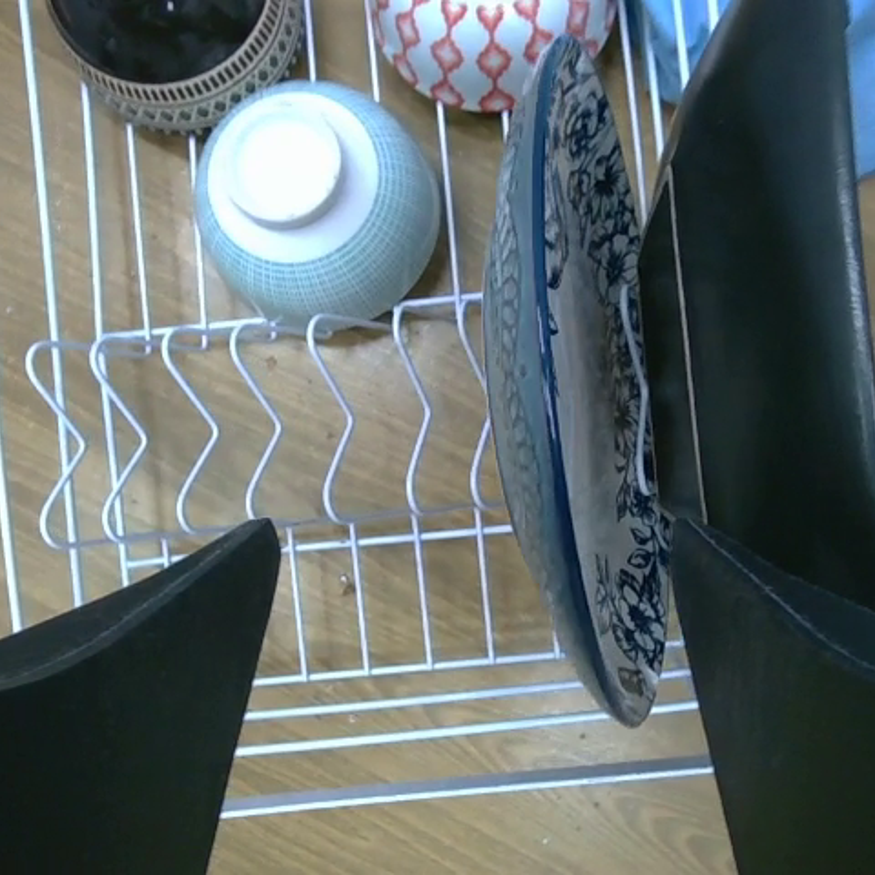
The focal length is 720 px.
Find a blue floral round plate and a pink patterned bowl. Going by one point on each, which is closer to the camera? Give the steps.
Blue floral round plate: at (575, 560), depth ≈ 14.9 cm
Pink patterned bowl: at (465, 53), depth ≈ 30.4 cm
Comparison: 14.9 < 30.4
Answer: blue floral round plate
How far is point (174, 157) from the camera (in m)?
0.357
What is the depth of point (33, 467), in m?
0.357
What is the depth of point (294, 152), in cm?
27.7
